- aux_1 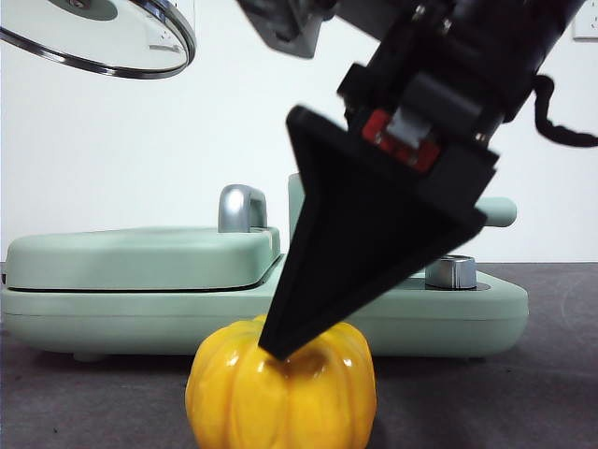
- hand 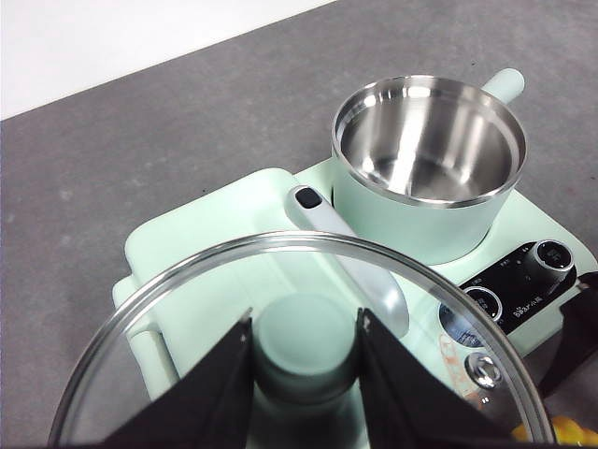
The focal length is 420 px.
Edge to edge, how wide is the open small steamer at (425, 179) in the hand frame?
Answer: I'd put it at 14.8 cm.
